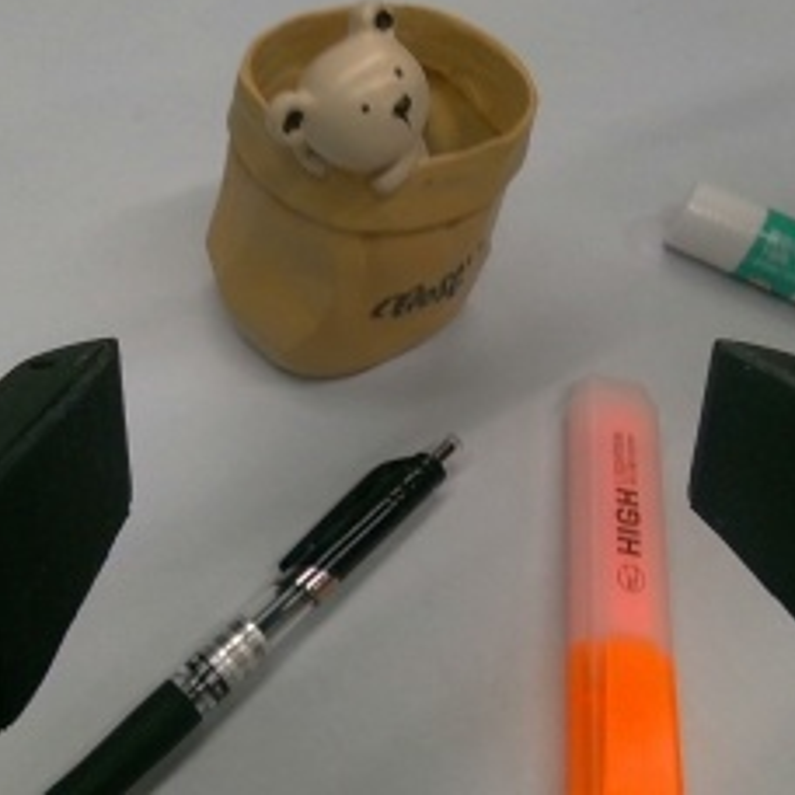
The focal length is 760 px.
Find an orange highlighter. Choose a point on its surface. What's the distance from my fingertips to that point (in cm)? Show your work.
Where the fingertips would meet: at (431, 420), depth ≈ 11.2 cm
Orange highlighter: at (622, 664), depth ≈ 17.3 cm
Ahead = object depth - fingertip depth = 17.3 - 11.2 = 6.1 cm
Right of the fingertips ≈ 5.0 cm
Down from the fingertips ≈ 6.0 cm
Straight-line distance = √(ahead² + right² + down²) = √(6.1² + 5.0² + 6.0²) = 9.9 cm
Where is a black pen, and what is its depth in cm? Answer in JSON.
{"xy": [392, 489], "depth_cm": 19.7}
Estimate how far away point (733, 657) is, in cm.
19.2
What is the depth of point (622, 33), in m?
0.37
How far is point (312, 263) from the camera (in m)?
0.19
